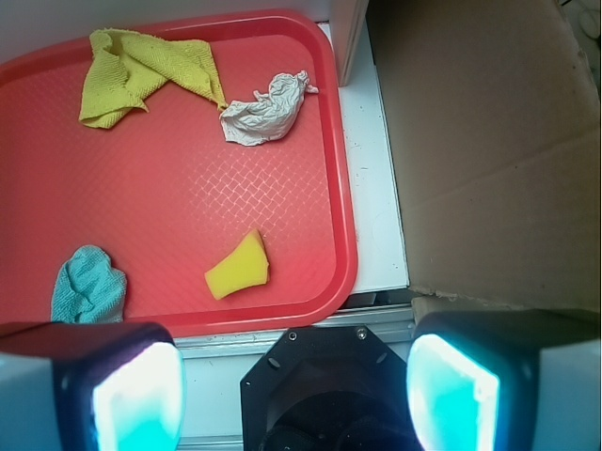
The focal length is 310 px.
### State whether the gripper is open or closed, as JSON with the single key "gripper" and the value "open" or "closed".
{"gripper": "open"}

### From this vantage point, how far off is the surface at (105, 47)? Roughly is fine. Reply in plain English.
Approximately 11 inches.

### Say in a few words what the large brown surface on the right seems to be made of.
Corrugated cardboard

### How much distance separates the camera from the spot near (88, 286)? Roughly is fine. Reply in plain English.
Close to 11 inches.

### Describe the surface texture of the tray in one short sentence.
The tray has a fine, crisscross textured surface that shows where the light reflects off it.

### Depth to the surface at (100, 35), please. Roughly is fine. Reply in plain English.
That's 11 inches.

